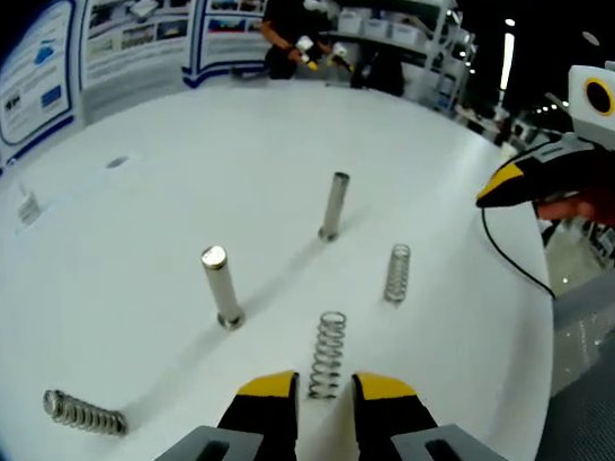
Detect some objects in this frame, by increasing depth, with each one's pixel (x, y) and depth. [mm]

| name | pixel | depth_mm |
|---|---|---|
| metal pin | [214, 262] | 93 |
| metal spring | [324, 374] | 123 |
| metal spring | [395, 289] | 165 |
| metal pin | [328, 231] | 190 |

